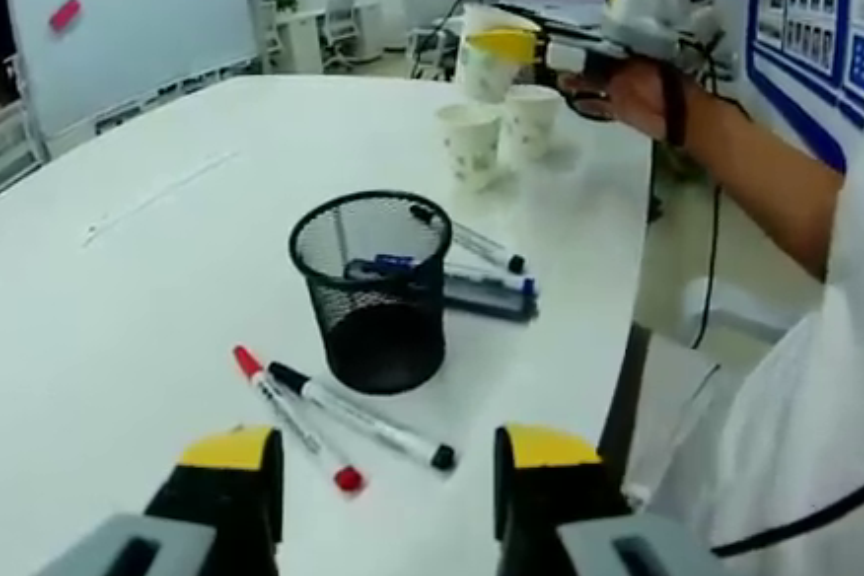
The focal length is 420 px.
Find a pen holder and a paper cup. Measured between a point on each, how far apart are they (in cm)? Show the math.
Pen holder: pixel (379, 320), depth ~ 21.3 cm
Paper cup: pixel (472, 158), depth ~ 42.2 cm
Difference across the image ~ 15.2 cm
Depth difference = 42.2 - 21.3 = 20.9 cm
Straight-line distance = sqrt(difference across the image**2 + depth difference**2) = sqrt(15.2**2 + 20.9**2) = 25.8 cm
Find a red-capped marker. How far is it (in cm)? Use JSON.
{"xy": [348, 478], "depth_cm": 19.2}
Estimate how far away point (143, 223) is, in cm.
47.2
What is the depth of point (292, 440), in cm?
22.3
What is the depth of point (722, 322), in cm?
33.9
